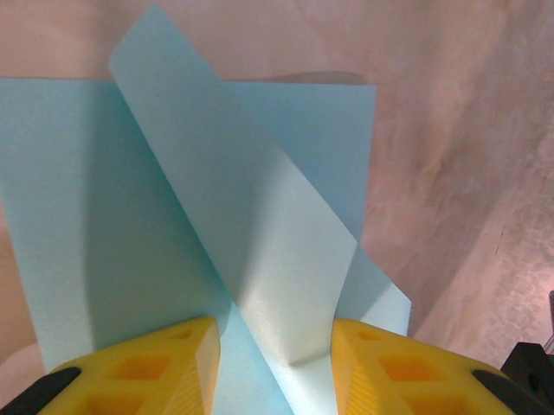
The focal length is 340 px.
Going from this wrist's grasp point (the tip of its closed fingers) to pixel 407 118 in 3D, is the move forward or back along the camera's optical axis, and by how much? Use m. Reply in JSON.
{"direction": "forward", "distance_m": 0.033}

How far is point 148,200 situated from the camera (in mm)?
73

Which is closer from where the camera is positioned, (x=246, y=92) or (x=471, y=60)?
(x=246, y=92)

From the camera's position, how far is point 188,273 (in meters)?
0.08

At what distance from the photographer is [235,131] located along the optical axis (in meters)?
0.07

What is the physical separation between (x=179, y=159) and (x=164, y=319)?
40mm

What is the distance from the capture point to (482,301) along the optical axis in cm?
24.0

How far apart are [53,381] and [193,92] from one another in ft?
0.20

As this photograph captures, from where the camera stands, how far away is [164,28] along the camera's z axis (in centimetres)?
6.6

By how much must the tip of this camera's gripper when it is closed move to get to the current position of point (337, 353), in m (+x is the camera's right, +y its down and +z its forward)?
(0.016, 0.002, -0.007)

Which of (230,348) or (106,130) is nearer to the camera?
(106,130)

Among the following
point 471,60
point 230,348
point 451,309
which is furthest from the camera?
point 451,309

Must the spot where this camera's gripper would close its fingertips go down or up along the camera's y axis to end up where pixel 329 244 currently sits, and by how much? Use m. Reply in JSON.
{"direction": "up", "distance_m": 0.026}

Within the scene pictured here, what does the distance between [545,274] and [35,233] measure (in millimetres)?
447

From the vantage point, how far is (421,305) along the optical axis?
0.18 meters

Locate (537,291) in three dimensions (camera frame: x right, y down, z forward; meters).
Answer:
(0.274, 0.084, 0.346)

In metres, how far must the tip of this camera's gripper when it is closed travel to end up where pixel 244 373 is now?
0.02

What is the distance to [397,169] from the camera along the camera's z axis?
0.13 meters

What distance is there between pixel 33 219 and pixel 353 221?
95 millimetres

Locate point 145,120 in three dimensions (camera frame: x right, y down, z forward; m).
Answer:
(-0.024, -0.017, 0.066)

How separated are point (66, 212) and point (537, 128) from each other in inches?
10.85

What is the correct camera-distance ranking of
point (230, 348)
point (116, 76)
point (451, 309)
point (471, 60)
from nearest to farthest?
1. point (116, 76)
2. point (230, 348)
3. point (471, 60)
4. point (451, 309)

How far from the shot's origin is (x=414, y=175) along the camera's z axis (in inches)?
5.53

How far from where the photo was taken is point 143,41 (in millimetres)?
64

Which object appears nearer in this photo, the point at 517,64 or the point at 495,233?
the point at 517,64

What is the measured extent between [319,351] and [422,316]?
113mm

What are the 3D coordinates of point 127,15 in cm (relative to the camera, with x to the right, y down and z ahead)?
(-2.7, -3.7, 6.3)
